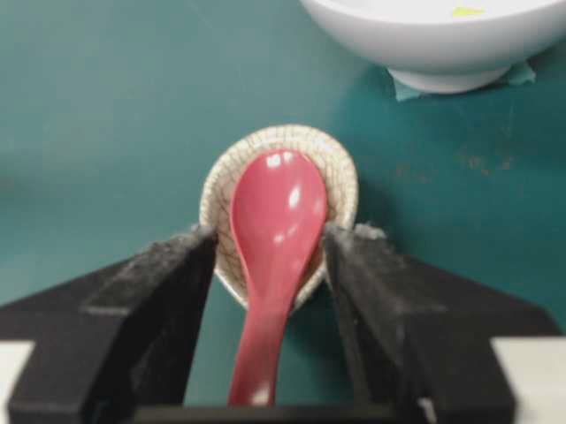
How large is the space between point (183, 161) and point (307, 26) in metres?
0.119

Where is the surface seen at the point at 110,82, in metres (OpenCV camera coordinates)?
(-0.102, -0.083, 0.345)

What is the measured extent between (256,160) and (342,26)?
0.212ft

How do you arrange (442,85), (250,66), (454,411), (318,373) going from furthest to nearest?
1. (250,66)
2. (442,85)
3. (318,373)
4. (454,411)

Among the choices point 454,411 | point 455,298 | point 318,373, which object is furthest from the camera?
point 318,373

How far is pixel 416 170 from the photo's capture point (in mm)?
256

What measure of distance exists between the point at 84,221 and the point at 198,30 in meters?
0.153

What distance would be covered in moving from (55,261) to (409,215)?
0.161 meters

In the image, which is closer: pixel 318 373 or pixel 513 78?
pixel 318 373

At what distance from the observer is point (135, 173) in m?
0.291

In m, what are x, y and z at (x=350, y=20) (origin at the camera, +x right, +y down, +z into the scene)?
(0.028, -0.077, 0.223)

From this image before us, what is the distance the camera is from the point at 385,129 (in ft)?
0.906

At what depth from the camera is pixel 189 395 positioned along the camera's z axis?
21.1 centimetres

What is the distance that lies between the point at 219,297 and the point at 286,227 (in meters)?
0.040

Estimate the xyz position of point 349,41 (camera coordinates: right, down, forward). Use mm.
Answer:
(29, -75, 240)

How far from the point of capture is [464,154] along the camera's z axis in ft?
0.841

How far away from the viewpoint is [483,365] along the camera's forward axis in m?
0.076

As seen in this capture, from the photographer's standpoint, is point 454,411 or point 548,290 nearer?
point 454,411

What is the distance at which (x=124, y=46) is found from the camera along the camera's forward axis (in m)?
0.367

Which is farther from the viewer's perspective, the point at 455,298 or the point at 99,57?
the point at 99,57

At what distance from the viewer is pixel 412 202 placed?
0.805 ft

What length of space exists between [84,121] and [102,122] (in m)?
0.011

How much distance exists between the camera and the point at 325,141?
23.8cm
